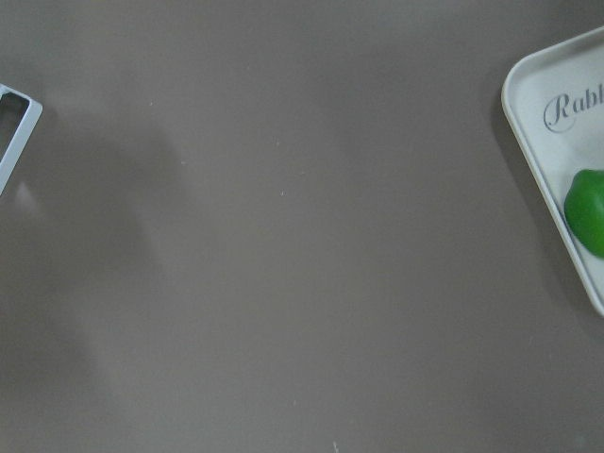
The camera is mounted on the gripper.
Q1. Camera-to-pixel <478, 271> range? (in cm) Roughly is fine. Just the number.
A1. 33

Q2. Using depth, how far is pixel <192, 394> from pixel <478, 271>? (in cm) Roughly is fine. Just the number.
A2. 23

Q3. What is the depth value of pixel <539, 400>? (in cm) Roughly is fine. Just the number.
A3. 32

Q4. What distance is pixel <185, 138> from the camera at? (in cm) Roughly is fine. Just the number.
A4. 33

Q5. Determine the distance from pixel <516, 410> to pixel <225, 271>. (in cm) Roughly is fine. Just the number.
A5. 24

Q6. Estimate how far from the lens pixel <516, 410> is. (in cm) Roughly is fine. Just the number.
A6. 32

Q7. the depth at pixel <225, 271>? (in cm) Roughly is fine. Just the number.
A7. 32

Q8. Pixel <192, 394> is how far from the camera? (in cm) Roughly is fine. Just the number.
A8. 32

